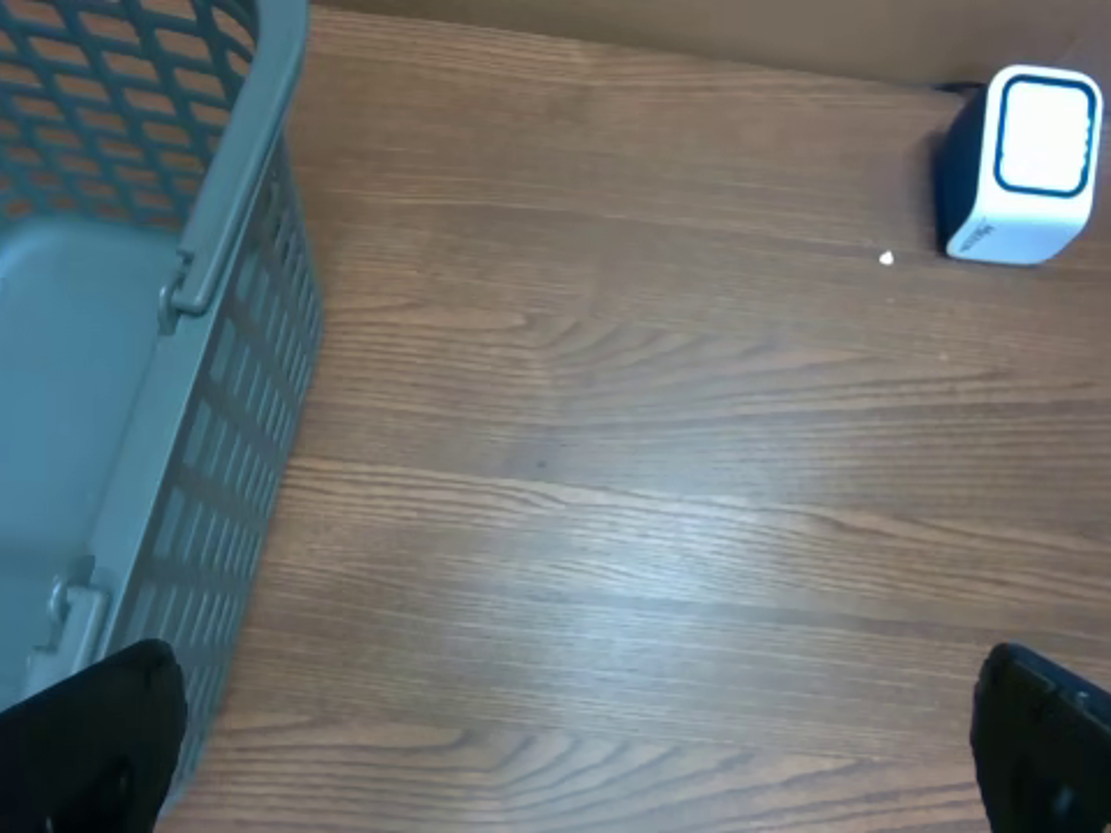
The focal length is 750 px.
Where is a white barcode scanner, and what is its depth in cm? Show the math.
Position in the image: (1019, 153)
Opposite edges: (1006, 261), (1027, 66)
Apparent size = sqrt((1027 - 1006)**2 + (261 - 66)**2) = 196 px
Physical size ~ 14.1 cm
Distance from the camera = focal length * physical size / apparent size = 750 * 14.1 / 196 = 54.0 cm
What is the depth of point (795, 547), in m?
0.523
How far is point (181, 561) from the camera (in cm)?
31.5
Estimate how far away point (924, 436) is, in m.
0.554
